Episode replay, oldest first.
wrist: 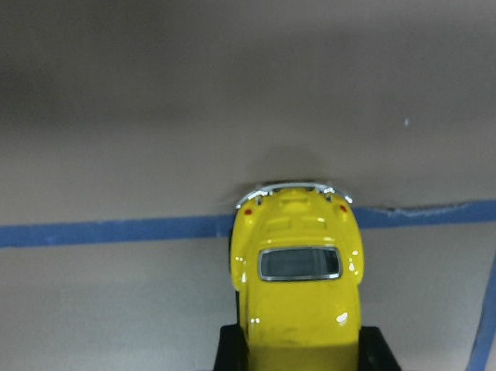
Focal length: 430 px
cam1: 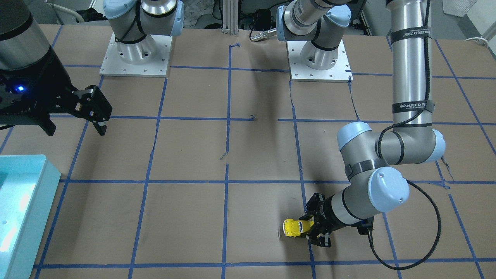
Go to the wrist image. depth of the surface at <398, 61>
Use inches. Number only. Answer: 5.6
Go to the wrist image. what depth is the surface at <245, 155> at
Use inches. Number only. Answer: 6.2
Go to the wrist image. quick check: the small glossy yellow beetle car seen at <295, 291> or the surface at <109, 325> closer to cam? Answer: small glossy yellow beetle car seen at <295, 291>
